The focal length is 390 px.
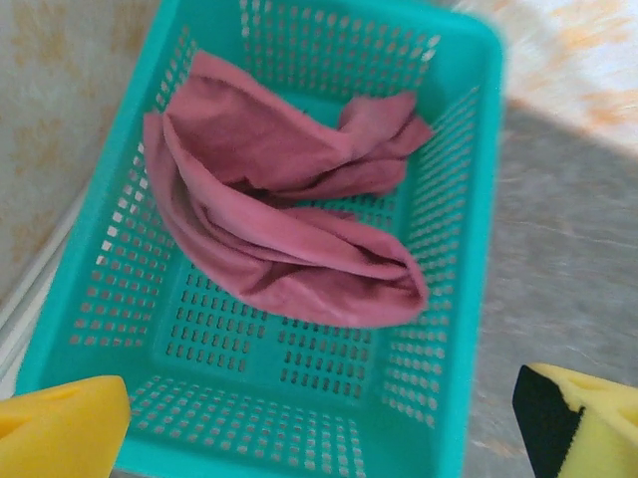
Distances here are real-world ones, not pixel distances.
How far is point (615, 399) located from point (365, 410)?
269 millimetres

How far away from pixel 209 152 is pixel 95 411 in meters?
0.206

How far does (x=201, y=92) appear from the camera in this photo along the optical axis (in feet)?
0.808

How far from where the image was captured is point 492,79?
0.287 meters

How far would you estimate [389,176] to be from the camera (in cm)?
33.7

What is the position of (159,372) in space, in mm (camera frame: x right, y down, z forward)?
(-127, 109, 319)

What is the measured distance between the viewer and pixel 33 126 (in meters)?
0.324

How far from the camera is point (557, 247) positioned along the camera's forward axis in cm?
36.5

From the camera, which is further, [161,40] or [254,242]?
[161,40]

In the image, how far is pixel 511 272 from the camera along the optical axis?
14.11 inches

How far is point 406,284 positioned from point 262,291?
100 millimetres

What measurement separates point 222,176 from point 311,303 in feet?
0.361

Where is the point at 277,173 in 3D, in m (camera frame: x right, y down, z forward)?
(-0.026, -0.048, 0.283)

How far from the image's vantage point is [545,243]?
36.6cm

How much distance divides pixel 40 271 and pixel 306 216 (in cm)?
27.1

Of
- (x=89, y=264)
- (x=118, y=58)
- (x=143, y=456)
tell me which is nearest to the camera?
(x=143, y=456)

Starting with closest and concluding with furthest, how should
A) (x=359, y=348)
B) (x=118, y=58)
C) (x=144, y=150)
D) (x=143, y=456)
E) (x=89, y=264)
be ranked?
(x=143, y=456) < (x=89, y=264) < (x=144, y=150) < (x=359, y=348) < (x=118, y=58)

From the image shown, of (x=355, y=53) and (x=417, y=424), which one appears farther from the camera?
(x=355, y=53)

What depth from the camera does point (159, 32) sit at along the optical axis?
0.289 meters

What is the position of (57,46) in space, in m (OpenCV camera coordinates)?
(-0.205, -0.155, 0.310)

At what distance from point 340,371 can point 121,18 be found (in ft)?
1.222

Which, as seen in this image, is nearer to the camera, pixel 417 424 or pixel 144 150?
pixel 417 424

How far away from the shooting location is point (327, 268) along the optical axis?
0.282m
